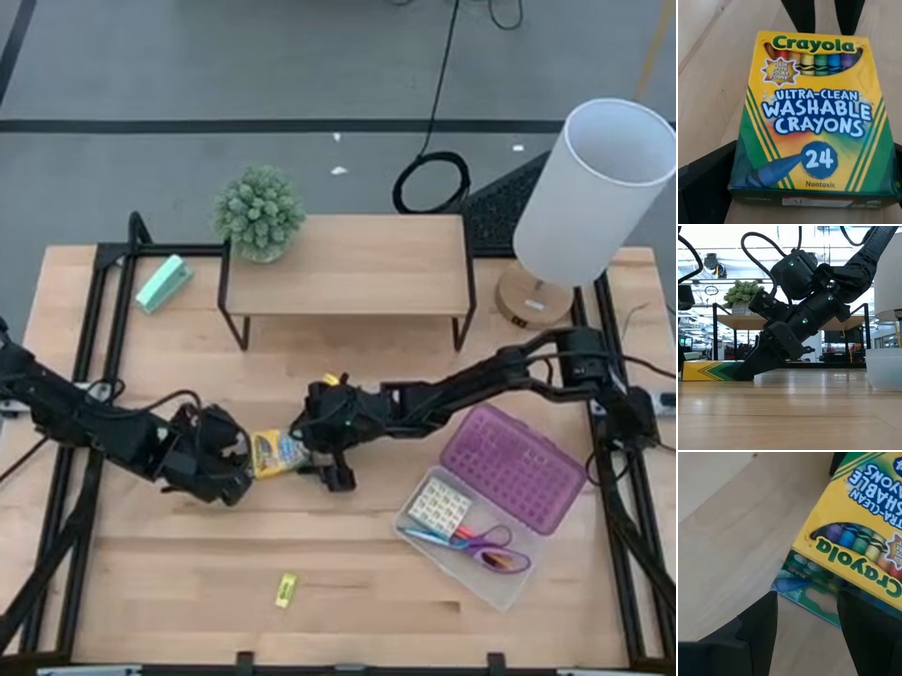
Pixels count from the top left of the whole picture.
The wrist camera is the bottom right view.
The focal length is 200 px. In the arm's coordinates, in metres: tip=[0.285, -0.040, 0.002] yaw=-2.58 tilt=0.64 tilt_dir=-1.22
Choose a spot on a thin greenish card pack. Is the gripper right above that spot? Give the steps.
Thin greenish card pack: pixel (817, 586)
Spot straight below the gripper: (806, 602)
Offset right in the image: about 0.006 m
Offset up in the image: about 0.008 m
Image right, in the arm's axes = (cos(yaw), sin(yaw)) = (cos(-2.58), sin(-2.58)) = (-0.846, -0.533)
Image up, in the arm's axes = (-sin(yaw), cos(yaw)) = (0.533, -0.846)
Move = offset right * image right + offset up * image up = 0.006 * (-0.846, -0.533) + 0.008 * (0.533, -0.846) = (-0.001, -0.010) m
Goal = tip + move = (0.285, -0.040) + (-0.001, -0.010) = (0.284, -0.050) m
Distance to move = sqrt((-0.001)^2 + (-0.010)^2) = 0.010 m
Lined up (within 0.02 m)? 0.010 < 0.02, so yes
